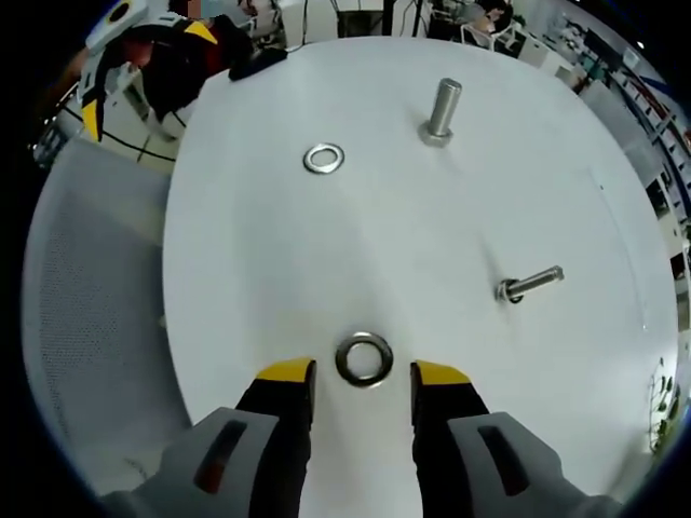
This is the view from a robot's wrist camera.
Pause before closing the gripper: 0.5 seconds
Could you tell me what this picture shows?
A gripper with yellow-tipped fingers is over a white table holding two metal bolts and some metal rings, with a cluttered room in the background.
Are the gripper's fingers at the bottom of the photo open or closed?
Open
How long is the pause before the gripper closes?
0.5 seconds
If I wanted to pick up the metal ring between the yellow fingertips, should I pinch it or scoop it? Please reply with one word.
Pinch
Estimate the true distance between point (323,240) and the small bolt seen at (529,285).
About 143 millimetres.
